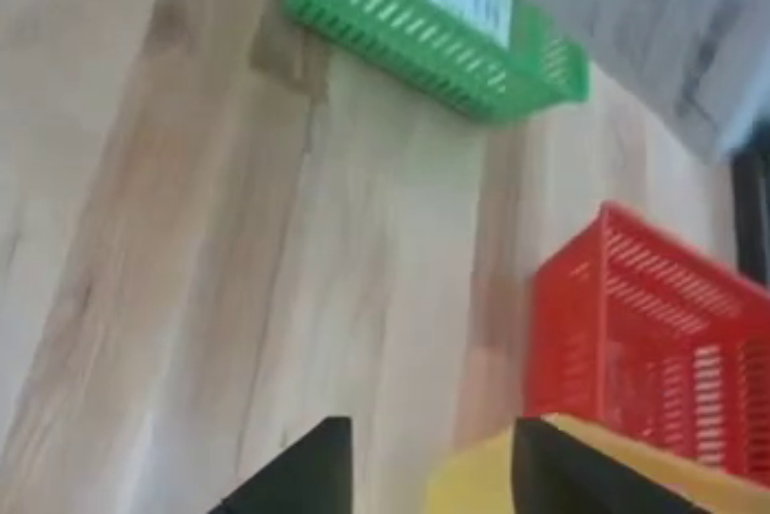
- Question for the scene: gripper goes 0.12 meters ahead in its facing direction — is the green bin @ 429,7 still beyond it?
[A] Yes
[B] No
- A
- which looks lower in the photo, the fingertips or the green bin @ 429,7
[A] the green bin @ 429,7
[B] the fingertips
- B
